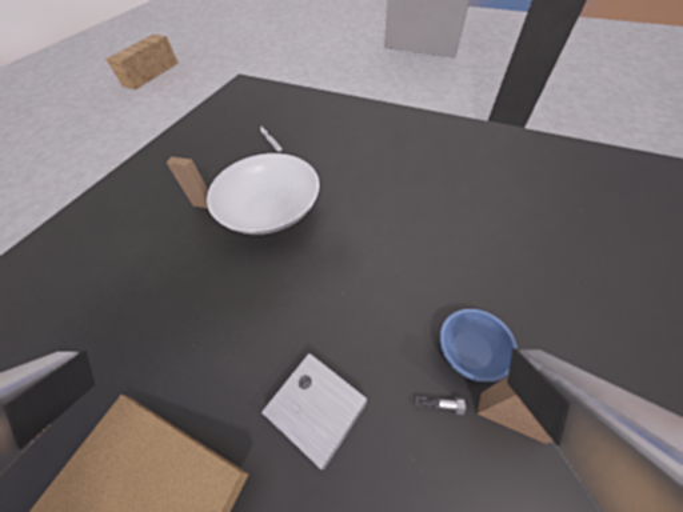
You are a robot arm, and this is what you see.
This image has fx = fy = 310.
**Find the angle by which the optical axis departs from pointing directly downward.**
35°

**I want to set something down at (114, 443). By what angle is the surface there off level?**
12°

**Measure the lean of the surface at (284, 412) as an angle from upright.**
90°

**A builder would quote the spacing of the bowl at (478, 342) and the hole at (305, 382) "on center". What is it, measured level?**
21 cm

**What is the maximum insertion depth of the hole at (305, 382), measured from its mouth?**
3 cm

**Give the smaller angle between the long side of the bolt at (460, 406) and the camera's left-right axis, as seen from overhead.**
6°

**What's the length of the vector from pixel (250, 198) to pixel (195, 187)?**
9 cm

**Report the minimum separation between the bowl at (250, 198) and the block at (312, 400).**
20 cm

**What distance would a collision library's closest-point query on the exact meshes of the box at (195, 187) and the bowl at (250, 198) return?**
1 cm

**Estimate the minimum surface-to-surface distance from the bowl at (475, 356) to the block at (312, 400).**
11 cm

